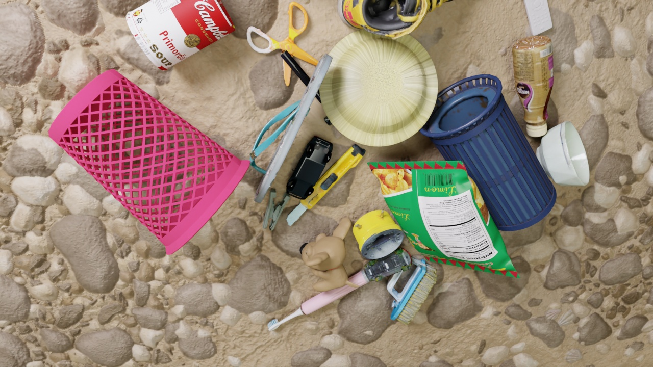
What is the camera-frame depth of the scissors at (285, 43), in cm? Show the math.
Edge pixels: (247, 27), (289, 84)
True size parallel to the image plane ≈ 10.6 cm
Size in the image = sqrt((289 - 247)^2 + (84 - 27)^2) = 71 px
Focal length ≈ 470 px
Depth = focal length * true size / size in the image = 470 * 10.6 / 71 = 70.2 cm
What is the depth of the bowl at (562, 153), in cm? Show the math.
Edge pixels: (563, 121), (563, 185)
True size parallel to the image plane ≈ 11.2 cm
Size in the image = 185 - 121 = 64 px
Depth = focal length * true size / size in the image = 470 * 11.2 / 64 = 82.2 cm
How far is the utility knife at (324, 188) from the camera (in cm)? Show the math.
Edge pixels: (286, 221), (362, 148)
True size parallel to the image plane ≈ 18.4 cm
Size in the image = sqrt((362 - 286)^2 + (221 - 148)^2) = 105 px
Depth = focal length * true size / size in the image = 470 * 18.4 / 105 = 82.4 cm
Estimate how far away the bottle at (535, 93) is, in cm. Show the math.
Edge pixels: (533, 35), (533, 137)
True size parallel to the image plane ≈ 17.0 cm
Size in the image = 137 - 35 = 102 px
Depth = focal length * true size / size in the image = 470 * 17.0 / 102 = 78.3 cm
